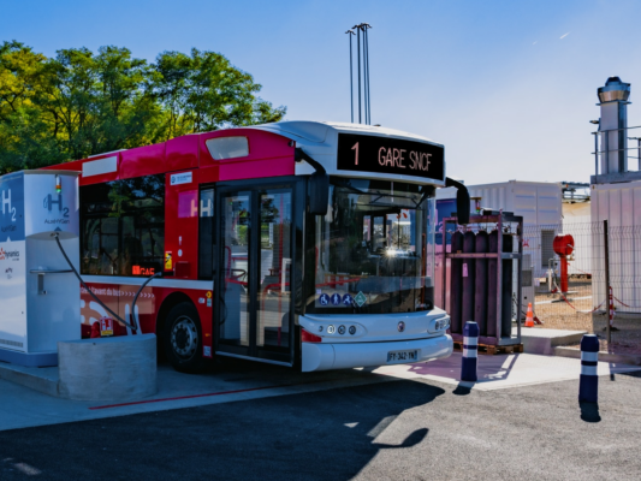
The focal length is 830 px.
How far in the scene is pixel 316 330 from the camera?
9002 mm

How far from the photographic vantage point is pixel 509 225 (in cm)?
1362

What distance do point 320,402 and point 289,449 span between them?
7.37 ft

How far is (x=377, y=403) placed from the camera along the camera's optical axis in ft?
29.4

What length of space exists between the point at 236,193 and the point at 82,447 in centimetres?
420

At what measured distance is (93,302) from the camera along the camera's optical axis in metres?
11.9

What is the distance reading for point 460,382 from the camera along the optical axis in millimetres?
10386

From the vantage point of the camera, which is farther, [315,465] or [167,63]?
[167,63]

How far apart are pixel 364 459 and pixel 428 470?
511 mm

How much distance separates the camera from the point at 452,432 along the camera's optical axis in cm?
758

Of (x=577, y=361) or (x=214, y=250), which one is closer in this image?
(x=214, y=250)

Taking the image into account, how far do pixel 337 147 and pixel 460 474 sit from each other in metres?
4.19

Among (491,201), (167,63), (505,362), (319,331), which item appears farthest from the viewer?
(167,63)

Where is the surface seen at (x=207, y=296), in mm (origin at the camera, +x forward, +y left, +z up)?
(9962, 1373, -680)

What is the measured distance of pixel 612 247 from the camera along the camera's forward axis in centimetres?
1949

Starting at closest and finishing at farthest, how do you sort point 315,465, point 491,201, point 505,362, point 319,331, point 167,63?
point 315,465, point 319,331, point 505,362, point 491,201, point 167,63

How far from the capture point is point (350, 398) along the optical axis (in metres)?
9.23

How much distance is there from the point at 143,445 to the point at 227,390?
286cm

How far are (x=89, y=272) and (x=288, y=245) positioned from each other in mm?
4244

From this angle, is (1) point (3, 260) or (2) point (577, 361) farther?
(2) point (577, 361)

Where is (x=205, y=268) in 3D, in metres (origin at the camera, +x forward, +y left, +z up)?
(10.08, 1.42, -0.35)

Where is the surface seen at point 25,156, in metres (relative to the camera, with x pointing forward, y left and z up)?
(41.98, 15.43, 4.40)

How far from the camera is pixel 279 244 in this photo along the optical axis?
9.36 metres
